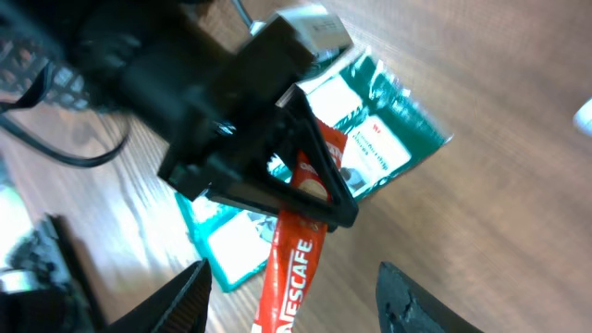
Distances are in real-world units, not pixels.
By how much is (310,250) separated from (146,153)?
0.35 m

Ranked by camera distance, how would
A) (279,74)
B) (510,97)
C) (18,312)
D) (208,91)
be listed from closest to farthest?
(208,91) < (279,74) < (510,97) < (18,312)

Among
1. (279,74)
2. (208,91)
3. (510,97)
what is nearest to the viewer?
(208,91)

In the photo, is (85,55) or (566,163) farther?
(566,163)

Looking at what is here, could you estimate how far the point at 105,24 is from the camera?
0.392ft

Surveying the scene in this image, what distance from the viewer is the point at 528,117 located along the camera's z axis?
0.28m

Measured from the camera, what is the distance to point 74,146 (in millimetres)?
491

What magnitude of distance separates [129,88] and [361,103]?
0.841ft

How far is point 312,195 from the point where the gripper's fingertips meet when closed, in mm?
67

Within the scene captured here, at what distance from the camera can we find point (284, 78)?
0.13 m

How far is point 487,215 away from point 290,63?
0.25 metres

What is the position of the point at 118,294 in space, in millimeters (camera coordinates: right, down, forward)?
(-230, 170, 392)

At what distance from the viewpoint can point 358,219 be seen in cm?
31.2

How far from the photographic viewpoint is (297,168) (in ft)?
0.57

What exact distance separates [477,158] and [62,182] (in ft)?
1.92

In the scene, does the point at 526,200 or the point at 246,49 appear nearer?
the point at 246,49

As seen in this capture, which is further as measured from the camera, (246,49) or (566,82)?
(566,82)

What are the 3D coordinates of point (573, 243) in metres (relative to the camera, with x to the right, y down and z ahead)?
(0.235, 0.065, 0.249)

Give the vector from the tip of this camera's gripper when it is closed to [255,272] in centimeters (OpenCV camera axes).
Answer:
(-4.1, 8.2, 23.4)

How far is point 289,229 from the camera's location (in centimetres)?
16.4

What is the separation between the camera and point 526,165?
0.27 m

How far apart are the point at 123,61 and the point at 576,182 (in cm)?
34.9

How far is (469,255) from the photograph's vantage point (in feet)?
0.89

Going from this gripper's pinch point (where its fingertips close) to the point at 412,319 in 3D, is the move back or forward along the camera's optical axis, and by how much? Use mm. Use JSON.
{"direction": "back", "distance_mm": 27}

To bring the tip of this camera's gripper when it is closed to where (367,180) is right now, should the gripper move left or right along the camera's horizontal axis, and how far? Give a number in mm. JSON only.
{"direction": "right", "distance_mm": 77}

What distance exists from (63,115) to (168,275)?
1.204 feet

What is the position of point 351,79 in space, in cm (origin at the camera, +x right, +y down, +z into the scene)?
(6.7, -10.1, 34.8)
